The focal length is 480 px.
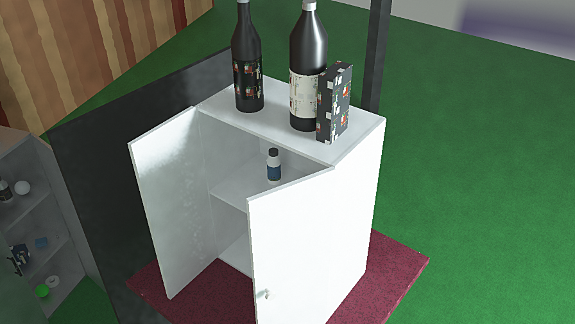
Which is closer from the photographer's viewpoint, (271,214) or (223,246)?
(271,214)

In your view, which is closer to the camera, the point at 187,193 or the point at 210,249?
the point at 187,193

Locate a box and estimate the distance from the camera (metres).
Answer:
[333, 101], 1.072 metres

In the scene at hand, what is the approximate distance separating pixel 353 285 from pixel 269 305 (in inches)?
16.40

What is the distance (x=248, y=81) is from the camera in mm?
1201

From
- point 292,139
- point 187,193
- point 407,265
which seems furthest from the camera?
point 407,265

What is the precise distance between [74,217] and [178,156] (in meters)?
1.25

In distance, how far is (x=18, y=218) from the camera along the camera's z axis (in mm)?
2137

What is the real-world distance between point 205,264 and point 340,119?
0.76 meters

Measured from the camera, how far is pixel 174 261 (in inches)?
57.46

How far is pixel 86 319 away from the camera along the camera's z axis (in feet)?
8.08

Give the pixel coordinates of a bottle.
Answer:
(306, 67)

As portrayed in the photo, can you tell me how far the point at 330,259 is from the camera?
127.3 cm

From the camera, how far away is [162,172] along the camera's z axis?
50.09 inches

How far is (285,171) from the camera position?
153.7 centimetres

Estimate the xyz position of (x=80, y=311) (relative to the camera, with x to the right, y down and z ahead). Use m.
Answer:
(-1.088, 0.784, 2.499)

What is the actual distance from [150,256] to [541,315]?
1986 mm

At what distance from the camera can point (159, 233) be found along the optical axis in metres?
1.35

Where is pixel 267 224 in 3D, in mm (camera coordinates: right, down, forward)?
(-45, 136, 1048)
